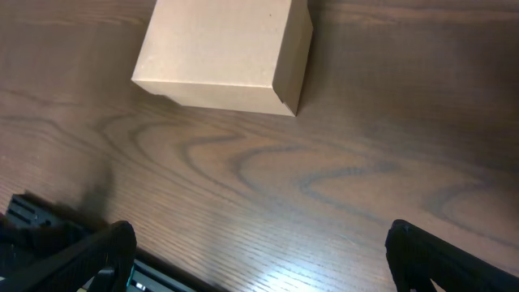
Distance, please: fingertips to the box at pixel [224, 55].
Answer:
23.6 centimeters
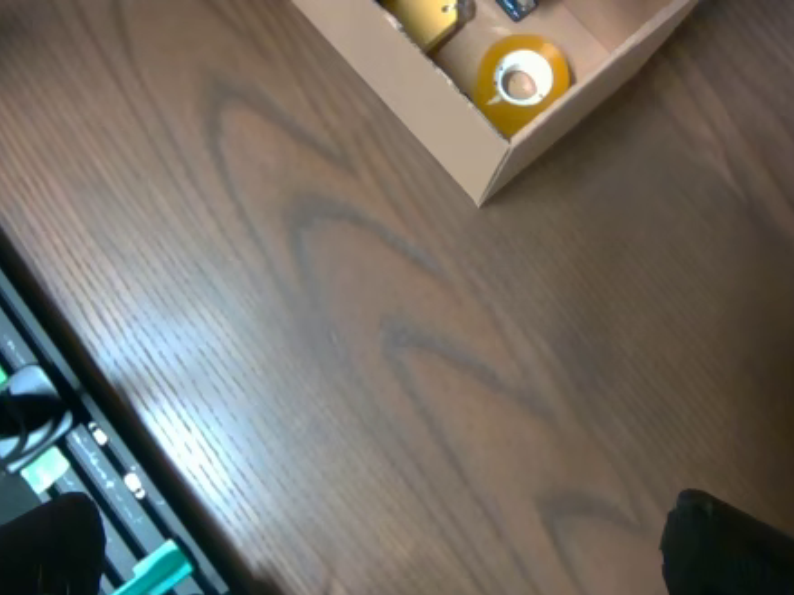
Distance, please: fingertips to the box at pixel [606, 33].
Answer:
38.2 centimeters
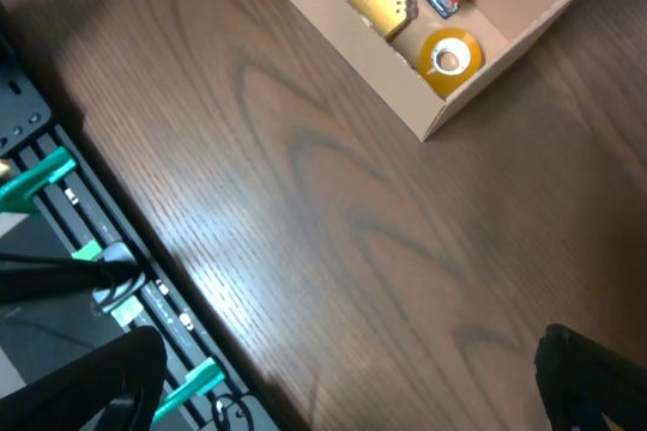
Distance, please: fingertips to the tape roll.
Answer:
33.4 centimeters
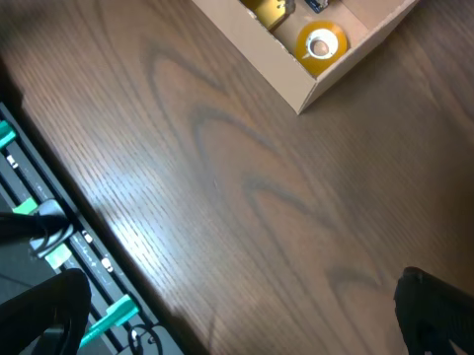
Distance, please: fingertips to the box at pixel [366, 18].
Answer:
38.2 centimeters
